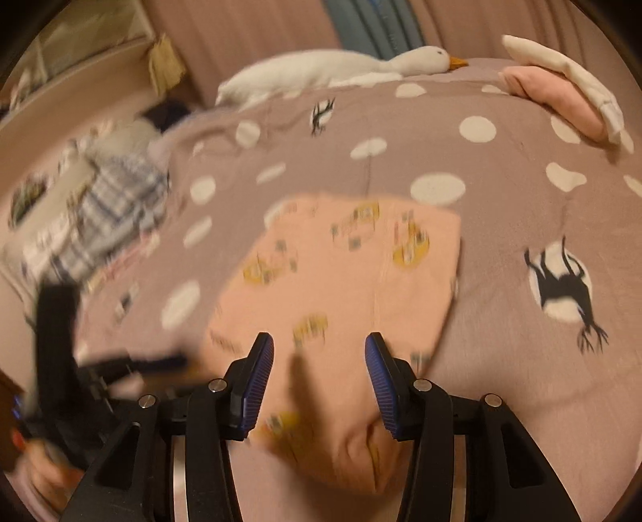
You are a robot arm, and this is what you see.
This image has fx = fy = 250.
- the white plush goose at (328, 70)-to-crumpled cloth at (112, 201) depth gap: 136 millimeters
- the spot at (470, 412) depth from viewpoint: 63 millimeters
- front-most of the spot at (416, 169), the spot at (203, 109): the spot at (416, 169)
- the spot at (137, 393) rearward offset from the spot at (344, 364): 54 millimeters
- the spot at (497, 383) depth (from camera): 103 millimeters
